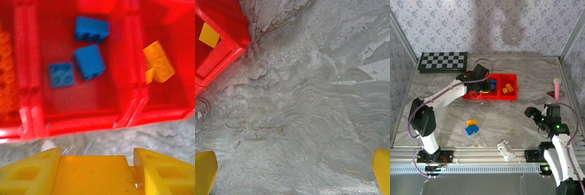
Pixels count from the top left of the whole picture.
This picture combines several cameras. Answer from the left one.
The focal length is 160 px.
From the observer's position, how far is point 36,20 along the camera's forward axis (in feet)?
0.517

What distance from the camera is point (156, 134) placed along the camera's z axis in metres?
0.286

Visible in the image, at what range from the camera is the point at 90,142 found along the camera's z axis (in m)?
0.249

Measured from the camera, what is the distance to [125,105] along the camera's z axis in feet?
0.682

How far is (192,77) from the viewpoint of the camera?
0.251m

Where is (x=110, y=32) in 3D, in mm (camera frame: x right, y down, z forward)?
(19, -94, 231)

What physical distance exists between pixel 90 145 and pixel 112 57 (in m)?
0.139

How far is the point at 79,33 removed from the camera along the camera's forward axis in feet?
0.734

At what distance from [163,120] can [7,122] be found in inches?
8.50

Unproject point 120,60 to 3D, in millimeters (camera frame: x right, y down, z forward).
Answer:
(30, -50, 215)

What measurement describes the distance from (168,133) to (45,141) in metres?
0.216

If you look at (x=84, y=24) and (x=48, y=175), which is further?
(x=84, y=24)

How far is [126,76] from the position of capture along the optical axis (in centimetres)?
20.1

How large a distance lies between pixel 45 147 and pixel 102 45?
0.176 meters

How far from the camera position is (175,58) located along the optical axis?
0.274m

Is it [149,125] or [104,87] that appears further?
[149,125]
